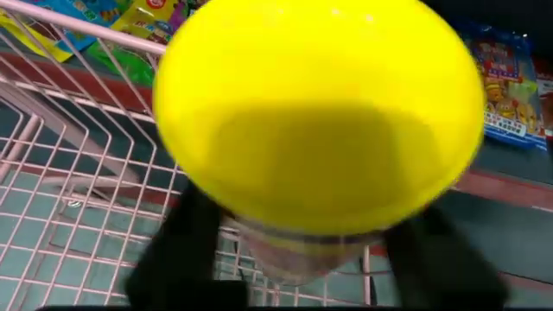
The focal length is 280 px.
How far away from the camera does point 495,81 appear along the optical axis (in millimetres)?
455

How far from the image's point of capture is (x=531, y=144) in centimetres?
42.5

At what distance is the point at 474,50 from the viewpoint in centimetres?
47.4

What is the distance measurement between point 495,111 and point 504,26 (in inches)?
7.79

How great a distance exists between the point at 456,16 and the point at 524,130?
23.4 cm

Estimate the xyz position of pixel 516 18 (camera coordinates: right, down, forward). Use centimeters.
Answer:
(42.5, -25.3, 49.4)

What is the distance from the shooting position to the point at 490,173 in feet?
1.375

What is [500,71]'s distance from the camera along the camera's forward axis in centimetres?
46.6

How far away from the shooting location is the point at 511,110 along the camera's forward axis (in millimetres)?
436

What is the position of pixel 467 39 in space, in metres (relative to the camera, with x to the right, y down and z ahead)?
(0.332, -0.211, 0.482)

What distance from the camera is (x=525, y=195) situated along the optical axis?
439 mm

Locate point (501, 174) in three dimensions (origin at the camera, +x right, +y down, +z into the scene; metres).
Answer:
(0.340, 0.021, 0.420)

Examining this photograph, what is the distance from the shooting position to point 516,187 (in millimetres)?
427

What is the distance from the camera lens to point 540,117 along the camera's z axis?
1.454 ft
